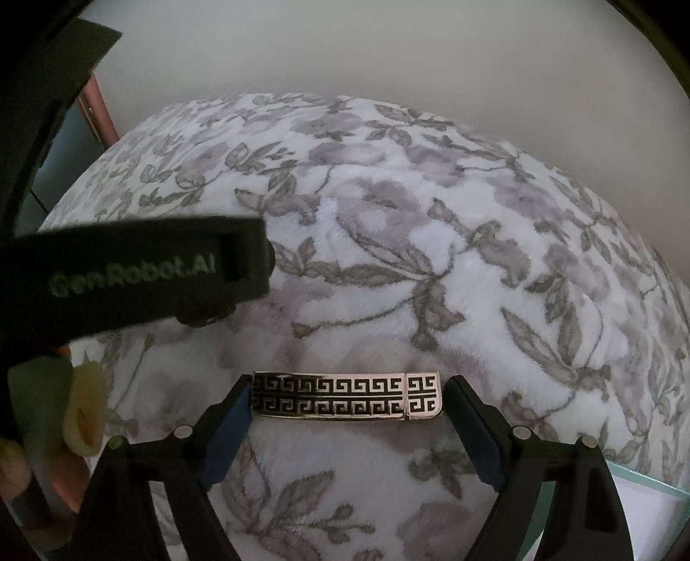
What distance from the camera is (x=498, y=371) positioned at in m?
0.114

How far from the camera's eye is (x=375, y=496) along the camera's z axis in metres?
0.094

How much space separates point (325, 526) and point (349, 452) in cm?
3.9

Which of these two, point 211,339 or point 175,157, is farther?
point 175,157

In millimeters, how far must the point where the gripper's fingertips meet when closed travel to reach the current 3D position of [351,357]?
13

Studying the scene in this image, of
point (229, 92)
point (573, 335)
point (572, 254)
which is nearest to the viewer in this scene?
point (573, 335)

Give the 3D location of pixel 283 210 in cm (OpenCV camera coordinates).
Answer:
(-4.3, -6.0, 15.9)

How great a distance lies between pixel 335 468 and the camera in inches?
3.97

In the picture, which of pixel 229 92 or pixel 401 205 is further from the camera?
pixel 229 92

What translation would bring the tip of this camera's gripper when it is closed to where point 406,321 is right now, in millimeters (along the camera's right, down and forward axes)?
(27, -28, 0)

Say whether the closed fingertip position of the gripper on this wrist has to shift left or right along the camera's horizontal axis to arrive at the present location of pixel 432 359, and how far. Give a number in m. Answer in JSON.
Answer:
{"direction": "right", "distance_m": 0.038}

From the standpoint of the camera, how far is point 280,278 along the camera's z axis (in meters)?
0.145

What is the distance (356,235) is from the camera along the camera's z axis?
0.153 meters

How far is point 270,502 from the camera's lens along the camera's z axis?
9.3 cm

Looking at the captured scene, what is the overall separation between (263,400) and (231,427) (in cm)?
2.7

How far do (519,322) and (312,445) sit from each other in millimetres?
123

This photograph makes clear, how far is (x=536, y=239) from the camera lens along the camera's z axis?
15.2 centimetres

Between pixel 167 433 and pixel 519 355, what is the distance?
0.628ft

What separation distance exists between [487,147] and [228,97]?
0.442 m

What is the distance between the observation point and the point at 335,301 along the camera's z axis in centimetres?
13.7

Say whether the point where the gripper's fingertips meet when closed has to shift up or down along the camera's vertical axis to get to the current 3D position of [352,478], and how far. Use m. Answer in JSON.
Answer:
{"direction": "down", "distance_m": 0.040}

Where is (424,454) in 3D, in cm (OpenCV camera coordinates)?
(3.3, 6.6, 10.1)

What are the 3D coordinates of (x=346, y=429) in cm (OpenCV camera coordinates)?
(-0.2, 5.5, 10.9)

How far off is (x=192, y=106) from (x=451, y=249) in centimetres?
56.5

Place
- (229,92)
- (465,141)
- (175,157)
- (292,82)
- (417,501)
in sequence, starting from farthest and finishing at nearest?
(229,92) → (292,82) → (175,157) → (465,141) → (417,501)

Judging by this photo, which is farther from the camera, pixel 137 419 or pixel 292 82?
pixel 292 82

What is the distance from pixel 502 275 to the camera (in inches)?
5.27
